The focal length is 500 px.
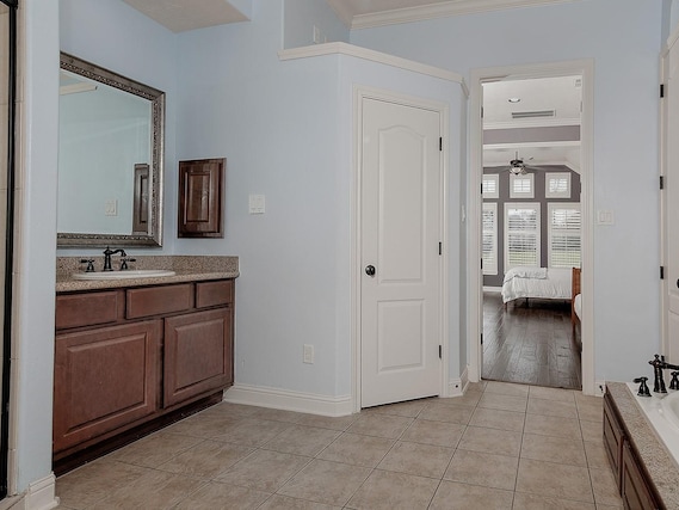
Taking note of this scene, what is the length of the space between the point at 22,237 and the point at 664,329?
12.3 feet

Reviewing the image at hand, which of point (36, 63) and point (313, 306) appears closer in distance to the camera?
point (36, 63)

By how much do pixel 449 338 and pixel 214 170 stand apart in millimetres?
2005

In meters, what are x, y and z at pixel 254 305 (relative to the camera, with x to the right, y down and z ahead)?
(-0.56, 0.33, 3.33)

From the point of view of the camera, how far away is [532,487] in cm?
214

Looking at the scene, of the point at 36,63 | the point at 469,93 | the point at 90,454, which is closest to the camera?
the point at 36,63

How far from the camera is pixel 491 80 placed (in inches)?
154

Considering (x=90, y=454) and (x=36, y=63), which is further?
(x=90, y=454)

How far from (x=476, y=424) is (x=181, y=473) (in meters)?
1.67

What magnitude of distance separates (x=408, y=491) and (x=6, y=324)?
5.69 feet

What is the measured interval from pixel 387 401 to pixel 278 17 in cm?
266

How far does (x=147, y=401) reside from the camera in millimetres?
2666

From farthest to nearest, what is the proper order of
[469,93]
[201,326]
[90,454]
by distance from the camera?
[469,93]
[201,326]
[90,454]

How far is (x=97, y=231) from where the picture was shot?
3.04 meters

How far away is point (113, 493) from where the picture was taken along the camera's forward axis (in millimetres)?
2115

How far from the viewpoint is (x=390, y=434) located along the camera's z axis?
278 cm

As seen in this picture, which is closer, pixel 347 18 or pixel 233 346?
pixel 233 346

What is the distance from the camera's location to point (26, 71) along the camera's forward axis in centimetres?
190

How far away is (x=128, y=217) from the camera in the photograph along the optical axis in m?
3.26

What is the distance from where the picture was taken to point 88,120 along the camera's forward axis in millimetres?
2970

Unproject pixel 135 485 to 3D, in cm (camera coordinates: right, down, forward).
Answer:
(-89, 100, 219)

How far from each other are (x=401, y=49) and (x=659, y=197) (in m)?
2.28

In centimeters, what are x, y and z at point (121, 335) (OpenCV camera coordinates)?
(-109, 40, 250)
